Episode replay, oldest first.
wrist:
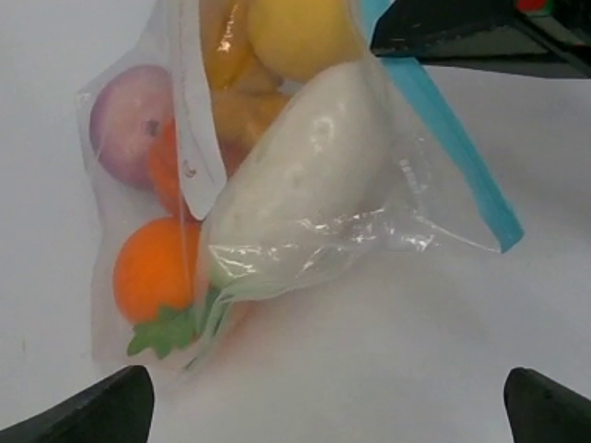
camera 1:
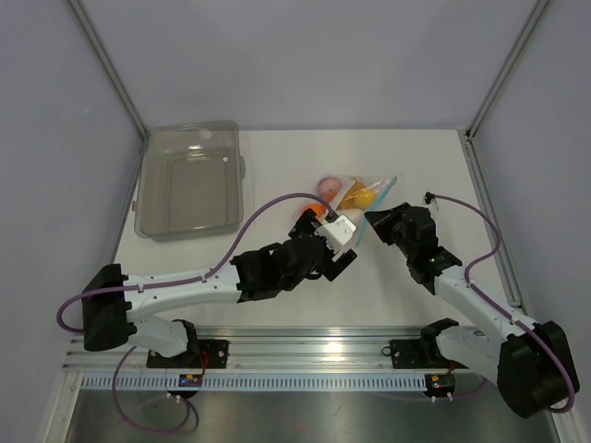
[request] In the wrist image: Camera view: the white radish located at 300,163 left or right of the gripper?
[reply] left
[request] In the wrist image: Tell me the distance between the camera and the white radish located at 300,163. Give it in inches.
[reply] 10.1
